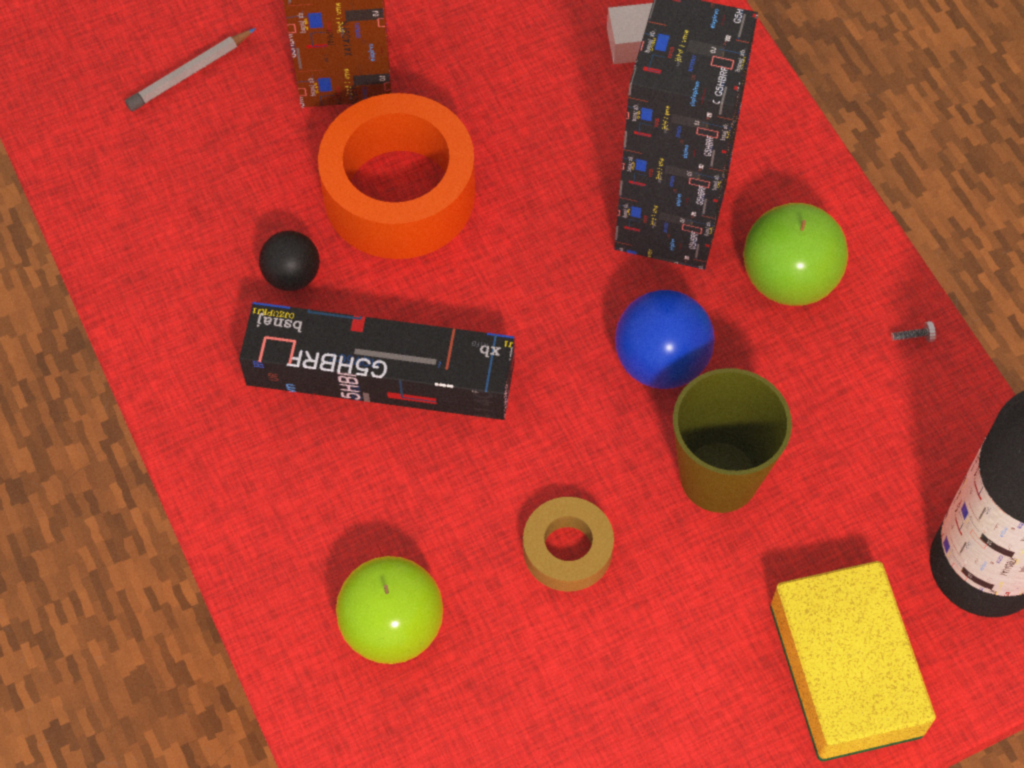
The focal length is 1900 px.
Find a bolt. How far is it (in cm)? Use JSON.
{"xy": [917, 333], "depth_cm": 132.8}
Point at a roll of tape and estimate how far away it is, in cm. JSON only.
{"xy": [572, 518], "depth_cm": 125.8}
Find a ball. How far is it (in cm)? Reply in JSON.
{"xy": [664, 339], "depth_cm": 126.4}
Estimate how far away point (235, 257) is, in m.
1.367
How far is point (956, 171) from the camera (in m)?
2.229
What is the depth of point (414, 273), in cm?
136.1
